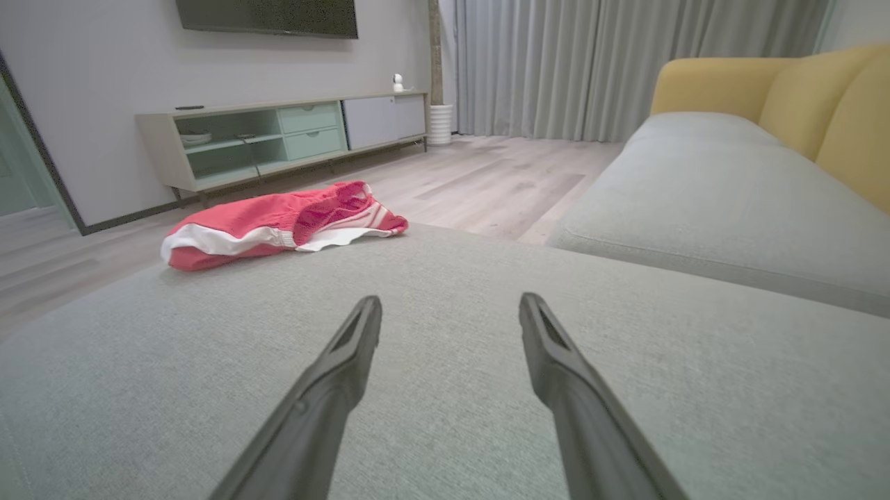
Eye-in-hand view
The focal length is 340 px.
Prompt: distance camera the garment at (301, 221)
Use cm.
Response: Depth: 44.6 centimeters.

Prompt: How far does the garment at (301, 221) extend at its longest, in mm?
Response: It's 265 millimeters long.

